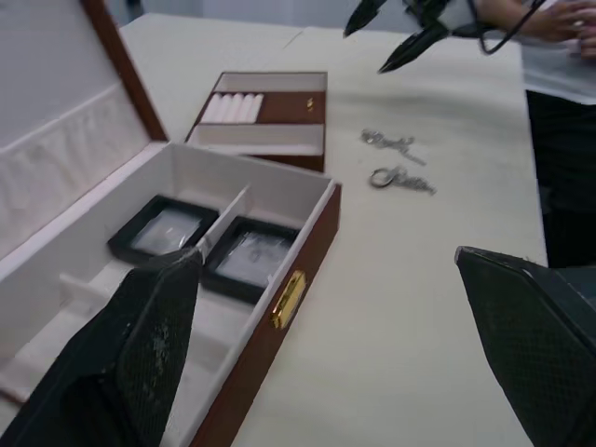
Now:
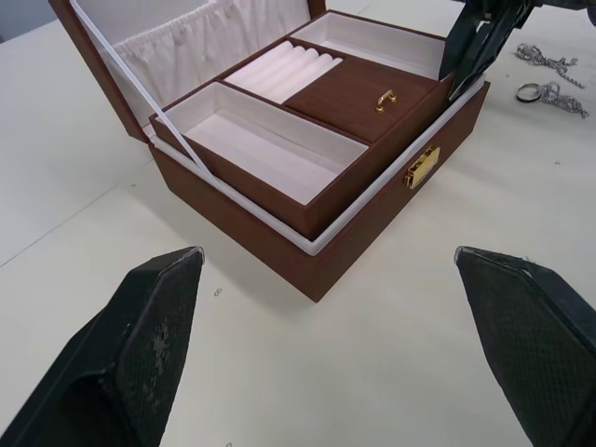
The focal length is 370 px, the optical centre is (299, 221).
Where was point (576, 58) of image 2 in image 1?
[413, 136]
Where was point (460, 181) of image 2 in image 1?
[336, 291]
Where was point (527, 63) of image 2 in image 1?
[373, 147]
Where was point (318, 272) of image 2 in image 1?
out of view
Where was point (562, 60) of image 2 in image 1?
[402, 140]
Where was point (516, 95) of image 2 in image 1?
[371, 182]
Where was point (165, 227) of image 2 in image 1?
out of view
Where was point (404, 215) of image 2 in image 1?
[285, 350]
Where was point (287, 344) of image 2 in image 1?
out of view
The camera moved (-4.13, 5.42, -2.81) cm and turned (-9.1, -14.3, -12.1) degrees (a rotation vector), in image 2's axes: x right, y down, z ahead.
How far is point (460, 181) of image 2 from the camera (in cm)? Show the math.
In image 1: (336, 291)
Lens distortion: small
Corrected for the turn = (336, 291) rotated by (9.1, 14.3, 12.1) degrees = (421, 250)
Parallax in y = 250 − 181 = 69 px
Pixels from centre = 250 − 221 = 29 px
Depth = (focal length × move down − pixels from centre × move ahead) / parallax = (370 × 5.42 − 29 × (-2.81)) / 69 = (2005.4 − (-81.49)) / 69 = 2086.89 / 69 = 30.2 cm
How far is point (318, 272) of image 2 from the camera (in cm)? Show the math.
In image 1: out of view, so can't triangulate
Estimated depth ≈ 21.2 cm
